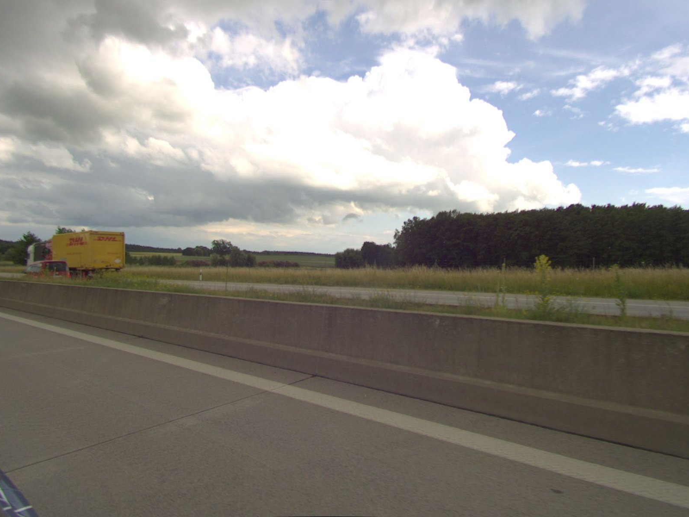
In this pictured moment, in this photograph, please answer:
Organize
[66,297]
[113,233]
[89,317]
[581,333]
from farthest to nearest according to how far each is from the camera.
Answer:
[113,233]
[66,297]
[89,317]
[581,333]

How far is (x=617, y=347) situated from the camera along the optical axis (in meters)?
3.68

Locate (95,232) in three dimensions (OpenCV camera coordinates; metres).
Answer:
(-17.39, -1.80, 29.43)

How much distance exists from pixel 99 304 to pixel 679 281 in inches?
986

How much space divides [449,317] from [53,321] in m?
11.0

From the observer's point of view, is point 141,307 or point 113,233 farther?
point 113,233

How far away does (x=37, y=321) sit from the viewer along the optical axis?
36.4 feet

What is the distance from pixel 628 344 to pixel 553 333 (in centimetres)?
56

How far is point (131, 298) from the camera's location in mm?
9071

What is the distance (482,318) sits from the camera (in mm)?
4434

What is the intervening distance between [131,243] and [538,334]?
3160 cm

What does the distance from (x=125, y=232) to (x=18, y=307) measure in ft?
57.3

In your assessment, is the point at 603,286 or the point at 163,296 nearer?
the point at 163,296

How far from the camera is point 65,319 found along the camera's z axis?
1104 centimetres

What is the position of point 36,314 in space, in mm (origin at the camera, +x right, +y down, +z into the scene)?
(-9168, 1615, 12460)

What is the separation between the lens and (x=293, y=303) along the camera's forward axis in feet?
20.1

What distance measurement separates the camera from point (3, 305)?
1470 cm

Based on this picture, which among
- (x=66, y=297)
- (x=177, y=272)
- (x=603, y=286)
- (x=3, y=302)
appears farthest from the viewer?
(x=177, y=272)

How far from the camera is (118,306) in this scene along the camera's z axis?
939cm

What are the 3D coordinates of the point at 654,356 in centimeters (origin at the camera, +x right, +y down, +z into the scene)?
(248, 76, 353)

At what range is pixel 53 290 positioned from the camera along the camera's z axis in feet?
39.6

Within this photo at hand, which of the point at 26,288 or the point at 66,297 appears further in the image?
the point at 26,288

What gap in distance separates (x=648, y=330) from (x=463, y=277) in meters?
25.6
